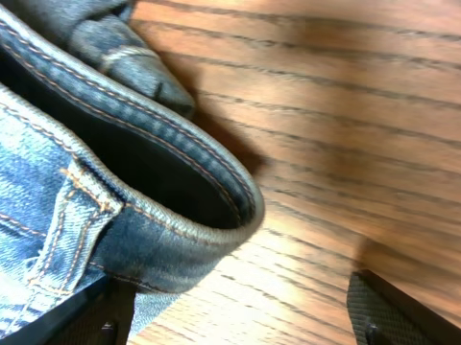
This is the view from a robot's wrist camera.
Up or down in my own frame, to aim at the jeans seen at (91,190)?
Up

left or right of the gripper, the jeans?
Left

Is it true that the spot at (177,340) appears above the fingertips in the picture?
No

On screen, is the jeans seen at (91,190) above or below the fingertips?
Above

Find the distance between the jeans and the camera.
Around 7.2 centimetres

